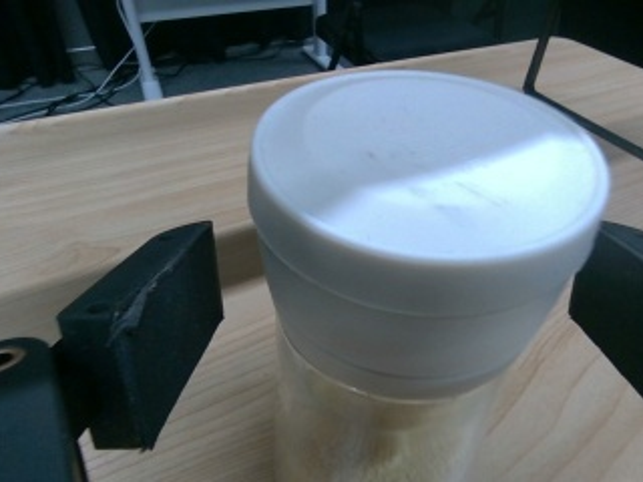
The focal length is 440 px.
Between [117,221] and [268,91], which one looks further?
[268,91]

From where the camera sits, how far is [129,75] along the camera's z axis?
6.215 feet

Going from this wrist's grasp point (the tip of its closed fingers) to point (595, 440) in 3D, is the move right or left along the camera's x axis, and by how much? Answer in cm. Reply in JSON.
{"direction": "right", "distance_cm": 8.4}

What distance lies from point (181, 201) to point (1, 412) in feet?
0.729

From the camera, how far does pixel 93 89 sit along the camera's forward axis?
71.77 inches

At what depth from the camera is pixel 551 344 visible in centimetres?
18.8

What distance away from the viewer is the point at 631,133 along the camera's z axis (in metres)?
0.338

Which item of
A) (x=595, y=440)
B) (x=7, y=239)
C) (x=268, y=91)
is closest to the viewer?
(x=595, y=440)

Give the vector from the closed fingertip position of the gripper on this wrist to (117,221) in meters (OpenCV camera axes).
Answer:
(-0.133, -0.018, 0.141)

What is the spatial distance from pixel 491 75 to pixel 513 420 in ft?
1.189

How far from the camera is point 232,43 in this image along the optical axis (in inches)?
80.04

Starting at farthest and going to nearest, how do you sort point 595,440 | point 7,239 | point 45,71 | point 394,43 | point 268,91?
point 45,71, point 394,43, point 268,91, point 7,239, point 595,440

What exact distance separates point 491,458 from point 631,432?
59 mm

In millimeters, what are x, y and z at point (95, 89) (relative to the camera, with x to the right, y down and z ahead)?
(-893, -603, 1813)

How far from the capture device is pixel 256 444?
6.57 inches

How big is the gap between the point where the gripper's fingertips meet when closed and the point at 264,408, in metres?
0.098

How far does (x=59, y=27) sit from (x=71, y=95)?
36.3 centimetres

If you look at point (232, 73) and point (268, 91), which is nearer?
point (268, 91)

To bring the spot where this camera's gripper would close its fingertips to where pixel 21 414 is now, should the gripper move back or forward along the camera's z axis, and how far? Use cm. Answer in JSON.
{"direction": "back", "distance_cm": 5.6}

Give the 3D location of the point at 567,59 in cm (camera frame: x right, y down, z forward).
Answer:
(27.6, -20.4, 46.3)

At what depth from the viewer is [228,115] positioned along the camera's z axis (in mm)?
353

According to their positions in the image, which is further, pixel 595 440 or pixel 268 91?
pixel 268 91

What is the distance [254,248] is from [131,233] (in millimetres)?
67

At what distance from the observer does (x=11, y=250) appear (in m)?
0.237

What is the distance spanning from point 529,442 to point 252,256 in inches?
6.13

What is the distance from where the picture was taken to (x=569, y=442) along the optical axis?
0.512 ft

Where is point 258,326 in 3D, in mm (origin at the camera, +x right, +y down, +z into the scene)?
(-29, 39, 205)
